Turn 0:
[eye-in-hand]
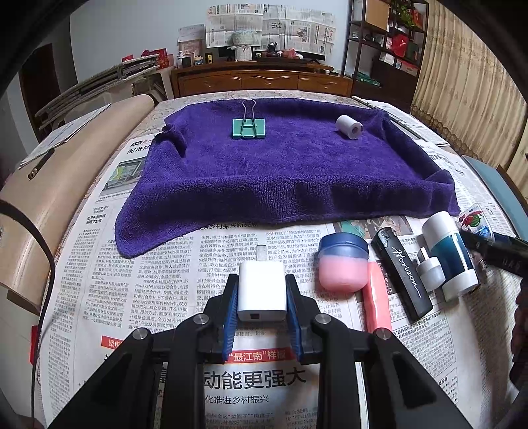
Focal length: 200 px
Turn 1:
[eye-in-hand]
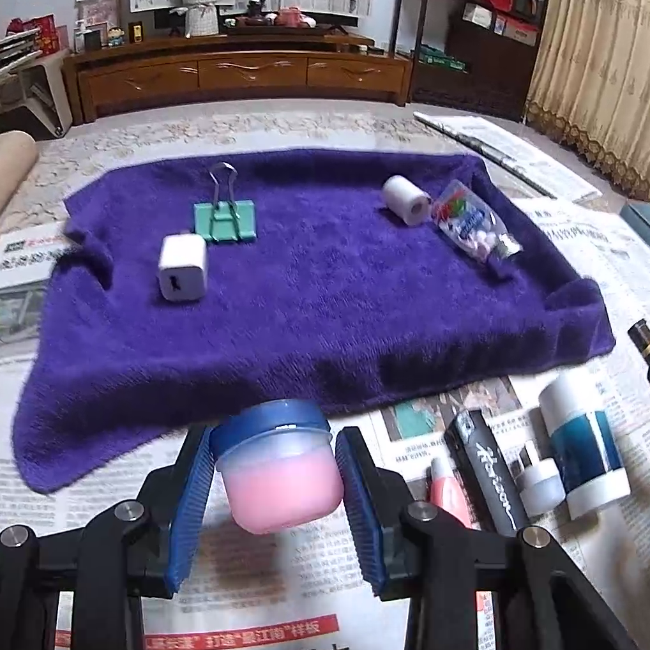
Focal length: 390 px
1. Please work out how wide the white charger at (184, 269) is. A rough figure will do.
0.03 m.
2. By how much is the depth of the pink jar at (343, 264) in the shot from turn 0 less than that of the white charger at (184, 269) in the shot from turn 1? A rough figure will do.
0.10 m.
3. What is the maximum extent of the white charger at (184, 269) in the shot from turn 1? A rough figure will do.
0.04 m.
